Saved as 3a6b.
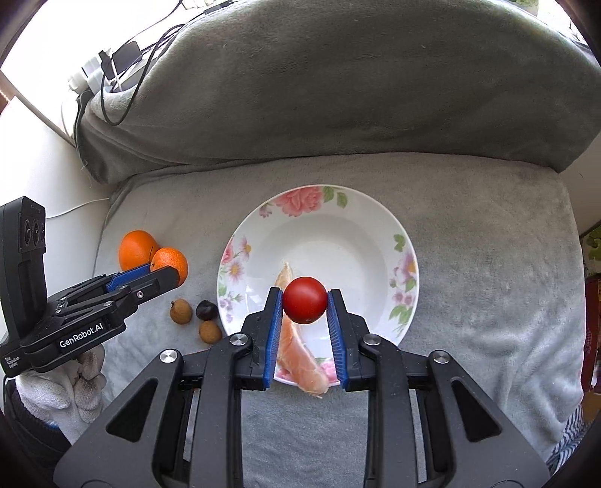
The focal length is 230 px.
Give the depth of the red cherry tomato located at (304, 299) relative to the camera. 11 cm
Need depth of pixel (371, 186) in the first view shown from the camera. 23 cm
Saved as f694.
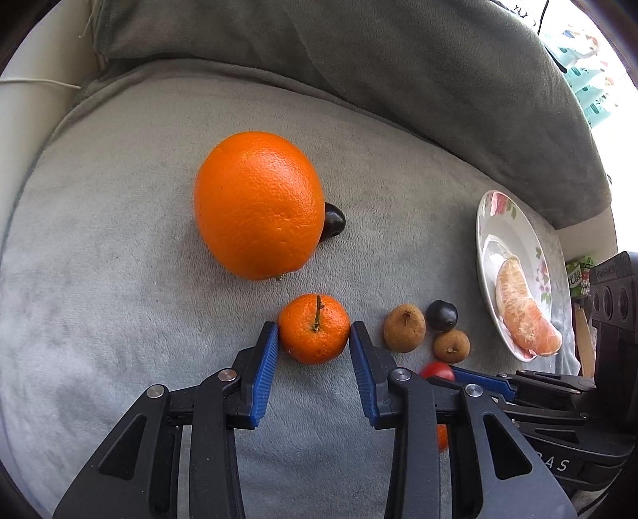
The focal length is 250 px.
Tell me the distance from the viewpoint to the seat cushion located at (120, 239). 11 cm
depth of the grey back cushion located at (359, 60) 15 cm
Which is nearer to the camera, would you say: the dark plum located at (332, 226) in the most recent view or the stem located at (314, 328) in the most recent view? the stem
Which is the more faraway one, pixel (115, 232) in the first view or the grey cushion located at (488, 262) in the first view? pixel (115, 232) in the first view
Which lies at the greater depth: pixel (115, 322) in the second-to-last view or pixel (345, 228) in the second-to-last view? pixel (345, 228) in the second-to-last view
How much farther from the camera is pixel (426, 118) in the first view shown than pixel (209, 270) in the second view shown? 6 cm
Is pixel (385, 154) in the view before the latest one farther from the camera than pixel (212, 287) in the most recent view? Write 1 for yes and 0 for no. 1
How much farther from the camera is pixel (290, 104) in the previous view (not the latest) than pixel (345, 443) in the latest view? 8 cm
